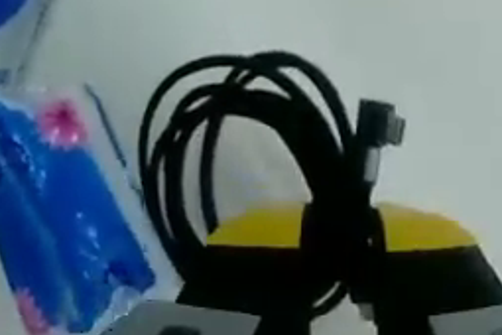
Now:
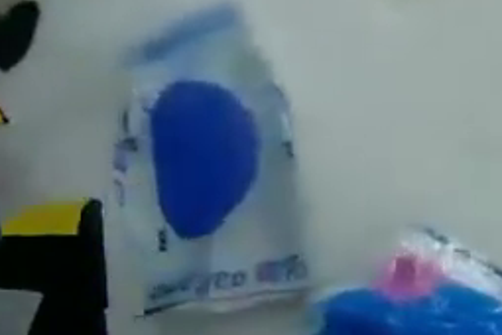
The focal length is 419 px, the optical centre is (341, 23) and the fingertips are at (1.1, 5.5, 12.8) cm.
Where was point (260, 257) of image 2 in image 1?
out of view
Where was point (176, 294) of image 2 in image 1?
out of view
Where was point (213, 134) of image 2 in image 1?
out of view
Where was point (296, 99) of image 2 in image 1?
out of view
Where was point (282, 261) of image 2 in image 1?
[0, 71]
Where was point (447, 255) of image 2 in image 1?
[93, 118]
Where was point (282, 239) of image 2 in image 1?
[9, 56]
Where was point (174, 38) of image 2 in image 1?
out of view
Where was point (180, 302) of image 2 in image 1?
out of view
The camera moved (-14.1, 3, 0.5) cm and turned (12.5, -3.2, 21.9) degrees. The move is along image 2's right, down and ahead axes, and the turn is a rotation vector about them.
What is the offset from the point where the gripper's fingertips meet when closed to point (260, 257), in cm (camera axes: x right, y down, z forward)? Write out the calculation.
Match in image 1: out of view, so can't triangulate
Estimated depth ≈ 19.1 cm
Right of the camera ≈ -4.2 cm
Down from the camera ≈ 12.2 cm
Offset = (right, down, depth) - fingertips = (-4.2, 12.2, 19.1) - (1.1, 5.5, 12.8) = (-5.3, 6.7, 6.3) cm
Would closing now pinch that exact spot? no
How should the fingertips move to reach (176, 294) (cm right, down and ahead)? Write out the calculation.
Match in image 1: out of view, so can't triangulate
Estimated depth ≈ 17.0 cm
Right of the camera ≈ -8.5 cm
Down from the camera ≈ 14.0 cm
Offset = (right, down, depth) - fingertips = (-8.5, 14.0, 17.0) - (1.1, 5.5, 12.8) = (-9.6, 8.5, 4.2) cm
Would closing now pinch that exact spot? no
